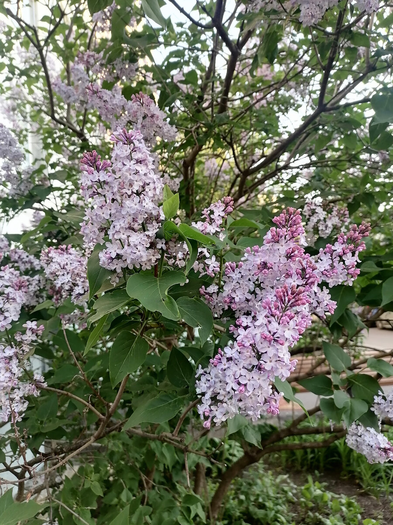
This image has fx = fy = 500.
the lilac flower cluster at (x=262, y=321) grip opening:
10.1 centimeters
object length the lilac flower cluster at (x=262, y=321):
21.0 centimeters
depth to the green leaf at (x=155, y=410):
51.6 centimeters
